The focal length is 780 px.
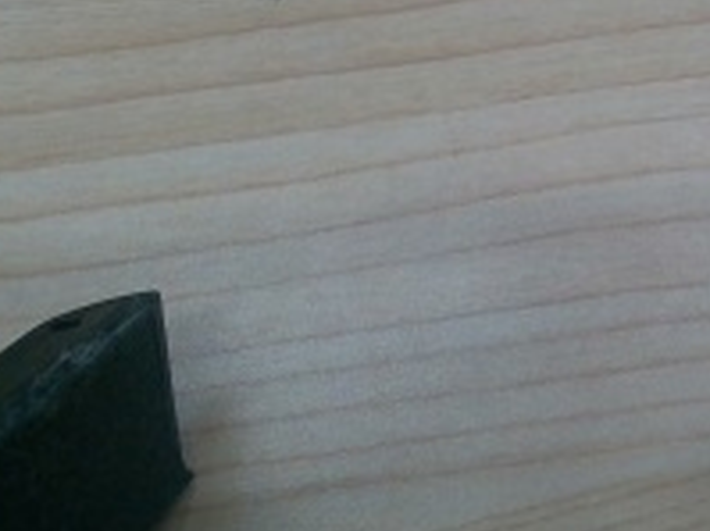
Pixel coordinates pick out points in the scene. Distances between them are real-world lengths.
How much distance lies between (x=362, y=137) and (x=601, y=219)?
37 mm

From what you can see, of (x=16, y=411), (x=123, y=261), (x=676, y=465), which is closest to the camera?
(x=16, y=411)

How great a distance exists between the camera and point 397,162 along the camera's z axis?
11.4 cm

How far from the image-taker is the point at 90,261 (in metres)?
0.113

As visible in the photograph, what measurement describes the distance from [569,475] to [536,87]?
6.0 centimetres

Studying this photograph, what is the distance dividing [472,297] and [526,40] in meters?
0.046

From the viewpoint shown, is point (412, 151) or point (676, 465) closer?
point (676, 465)

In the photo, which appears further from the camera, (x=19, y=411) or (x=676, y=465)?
(x=676, y=465)

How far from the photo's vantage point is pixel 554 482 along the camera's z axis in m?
0.091

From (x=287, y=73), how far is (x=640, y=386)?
0.072m

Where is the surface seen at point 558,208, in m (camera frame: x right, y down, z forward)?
(0.029, -0.008, 0.108)

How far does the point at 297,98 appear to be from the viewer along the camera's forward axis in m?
0.122

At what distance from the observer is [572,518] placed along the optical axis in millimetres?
88

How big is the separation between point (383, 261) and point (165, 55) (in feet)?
0.167

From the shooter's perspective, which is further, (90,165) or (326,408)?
(90,165)

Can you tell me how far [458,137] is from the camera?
0.378 ft

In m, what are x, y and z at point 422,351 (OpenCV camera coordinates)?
(0.009, 0.011, 0.101)

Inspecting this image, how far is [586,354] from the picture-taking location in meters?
0.097

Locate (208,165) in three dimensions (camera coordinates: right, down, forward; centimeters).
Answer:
(-2.1, -1.4, 11.8)

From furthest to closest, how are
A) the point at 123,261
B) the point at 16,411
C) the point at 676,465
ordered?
the point at 123,261 → the point at 676,465 → the point at 16,411

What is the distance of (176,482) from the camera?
0.308 feet

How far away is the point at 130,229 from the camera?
11.4cm

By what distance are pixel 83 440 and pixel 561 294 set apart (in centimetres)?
6.1
